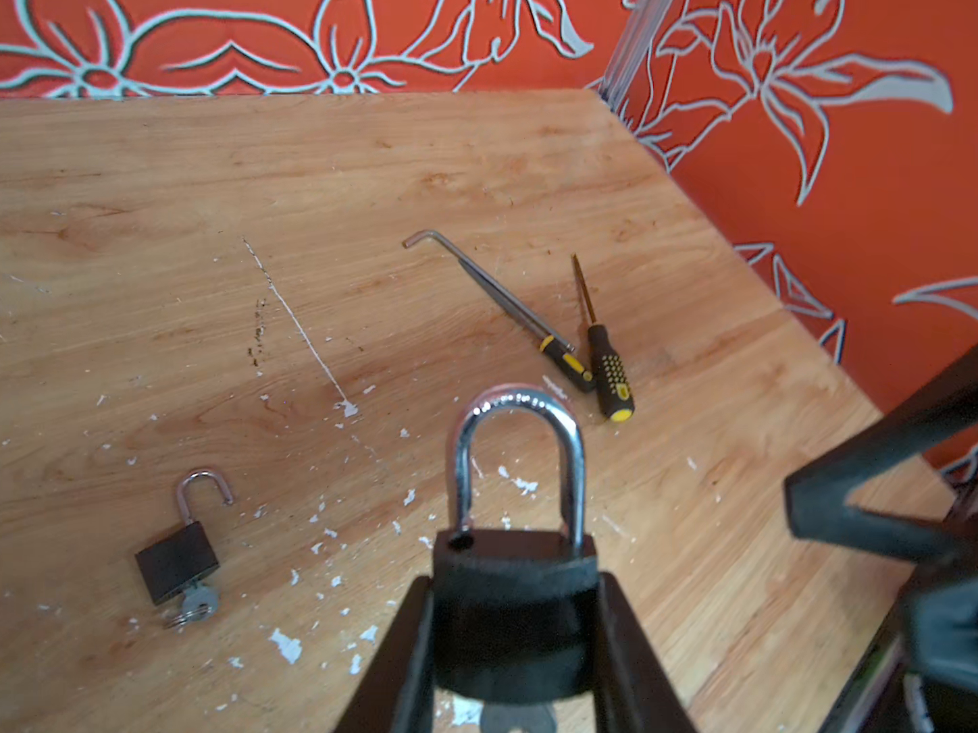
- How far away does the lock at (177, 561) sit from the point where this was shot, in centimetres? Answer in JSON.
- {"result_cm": 25.3}
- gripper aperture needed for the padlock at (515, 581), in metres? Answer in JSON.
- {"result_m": 0.031}
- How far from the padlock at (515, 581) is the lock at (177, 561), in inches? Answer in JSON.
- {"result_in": 10.4}
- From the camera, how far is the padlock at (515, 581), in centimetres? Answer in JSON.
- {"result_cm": 8.3}
